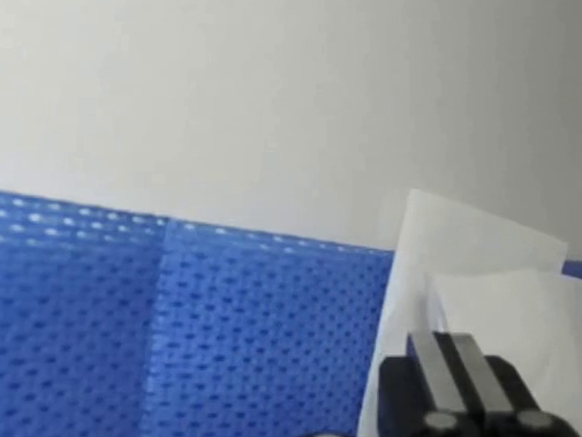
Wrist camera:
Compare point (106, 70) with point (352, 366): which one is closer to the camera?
point (106, 70)

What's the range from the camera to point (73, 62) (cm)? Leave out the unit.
14.9

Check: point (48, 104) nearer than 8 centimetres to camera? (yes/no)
no

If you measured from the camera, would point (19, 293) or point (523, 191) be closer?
point (19, 293)

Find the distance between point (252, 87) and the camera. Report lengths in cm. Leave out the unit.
17.5

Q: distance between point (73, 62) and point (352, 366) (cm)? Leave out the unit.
10.3

